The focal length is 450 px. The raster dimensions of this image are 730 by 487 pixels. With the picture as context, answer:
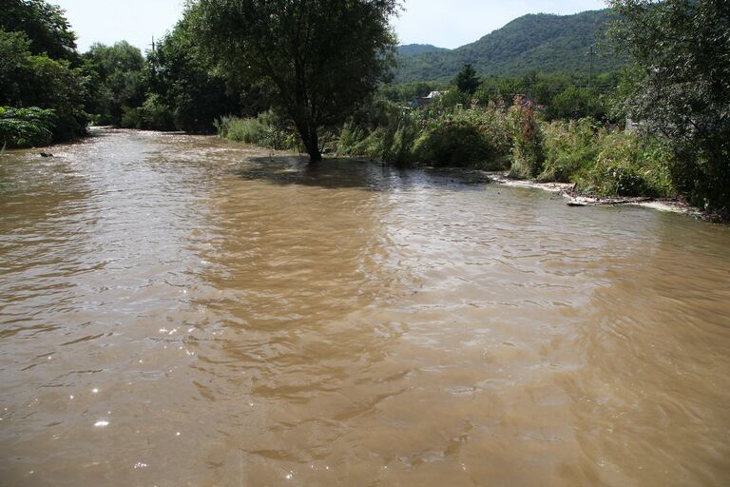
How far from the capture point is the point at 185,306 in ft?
14.8

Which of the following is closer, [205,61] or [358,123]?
[205,61]

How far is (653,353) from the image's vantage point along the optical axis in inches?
146

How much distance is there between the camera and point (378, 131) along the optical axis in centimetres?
2083

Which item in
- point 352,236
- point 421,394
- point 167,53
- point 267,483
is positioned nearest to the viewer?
point 267,483

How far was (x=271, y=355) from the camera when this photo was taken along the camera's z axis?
3.61 m

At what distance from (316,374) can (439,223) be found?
5513 mm

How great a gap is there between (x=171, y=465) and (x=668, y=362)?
3633 millimetres

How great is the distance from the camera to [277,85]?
19.1 m

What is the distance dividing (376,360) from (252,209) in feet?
21.8

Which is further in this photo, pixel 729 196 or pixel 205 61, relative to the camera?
pixel 205 61

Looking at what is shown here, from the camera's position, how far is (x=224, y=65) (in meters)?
17.6

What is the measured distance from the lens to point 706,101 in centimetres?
898

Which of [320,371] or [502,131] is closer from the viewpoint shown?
[320,371]

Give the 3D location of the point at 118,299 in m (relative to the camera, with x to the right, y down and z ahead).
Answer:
(-2.55, 0.57, 4.66)

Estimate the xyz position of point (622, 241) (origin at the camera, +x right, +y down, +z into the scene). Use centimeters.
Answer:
(417, -4, 732)

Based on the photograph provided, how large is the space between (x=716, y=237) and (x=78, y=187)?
14158 millimetres

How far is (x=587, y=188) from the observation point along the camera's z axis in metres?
12.0

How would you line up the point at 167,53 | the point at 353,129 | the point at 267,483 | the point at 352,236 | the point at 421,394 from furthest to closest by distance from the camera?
the point at 167,53, the point at 353,129, the point at 352,236, the point at 421,394, the point at 267,483

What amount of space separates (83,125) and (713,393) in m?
39.7

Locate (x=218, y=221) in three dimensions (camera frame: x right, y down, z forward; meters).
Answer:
(-2.71, -0.41, 8.31)

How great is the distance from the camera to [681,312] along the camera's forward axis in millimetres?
4508

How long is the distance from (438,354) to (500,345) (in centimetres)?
56
